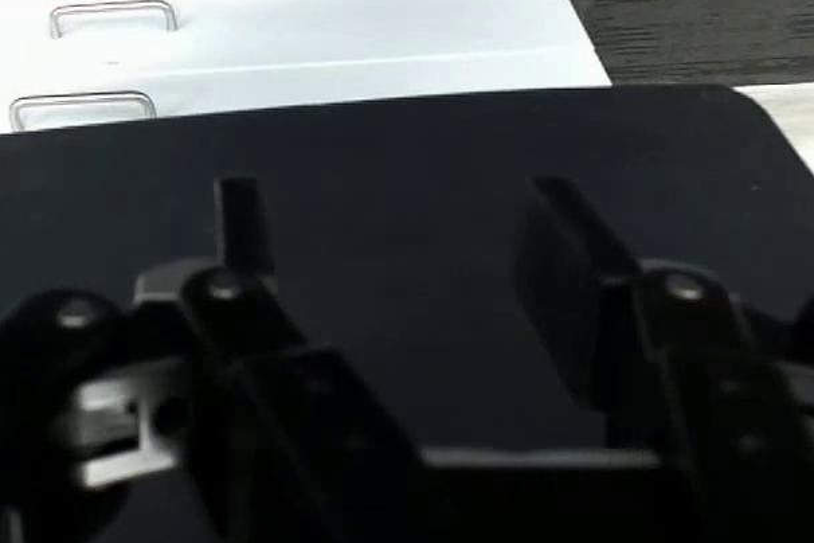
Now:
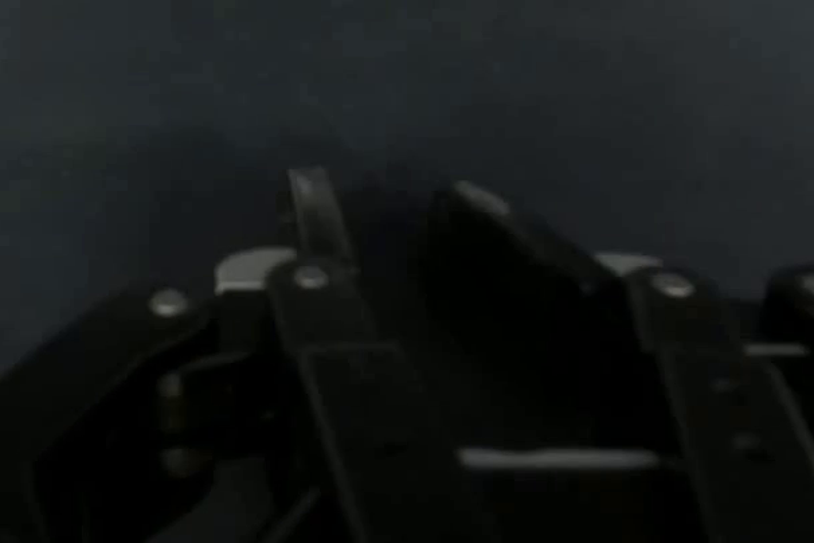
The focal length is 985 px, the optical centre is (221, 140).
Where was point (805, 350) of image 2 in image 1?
on the gripper
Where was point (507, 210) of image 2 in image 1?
on the gripper
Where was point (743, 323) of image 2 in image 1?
on the gripper
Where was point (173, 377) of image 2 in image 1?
on the gripper
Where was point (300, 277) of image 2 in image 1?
on the gripper
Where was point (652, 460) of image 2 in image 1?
on the gripper
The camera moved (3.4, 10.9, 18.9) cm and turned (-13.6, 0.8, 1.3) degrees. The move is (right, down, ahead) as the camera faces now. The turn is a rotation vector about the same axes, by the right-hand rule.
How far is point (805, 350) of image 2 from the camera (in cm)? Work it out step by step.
In image 1: it moves with the camera, so can't triangulate
Depth by eye ~ 11.4 cm
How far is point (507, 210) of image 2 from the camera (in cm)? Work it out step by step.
In image 1: it moves with the camera, so can't triangulate
Depth by eye ~ 15.1 cm
